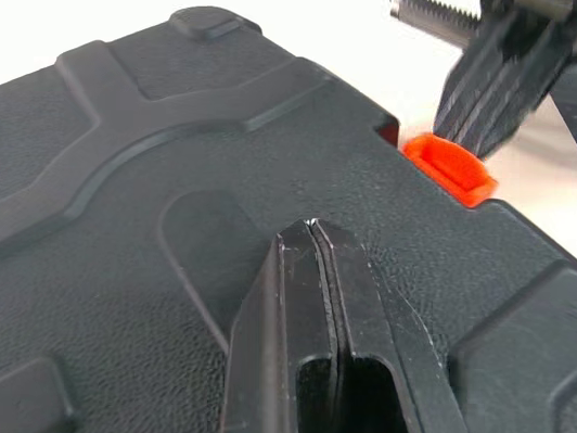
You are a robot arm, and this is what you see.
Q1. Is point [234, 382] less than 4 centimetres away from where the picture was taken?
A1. Nope

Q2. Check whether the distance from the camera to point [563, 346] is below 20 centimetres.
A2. Yep

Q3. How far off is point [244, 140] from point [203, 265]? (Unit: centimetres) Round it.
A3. 4

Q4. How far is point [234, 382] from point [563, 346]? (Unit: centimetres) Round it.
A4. 7

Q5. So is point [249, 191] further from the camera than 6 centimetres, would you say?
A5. Yep

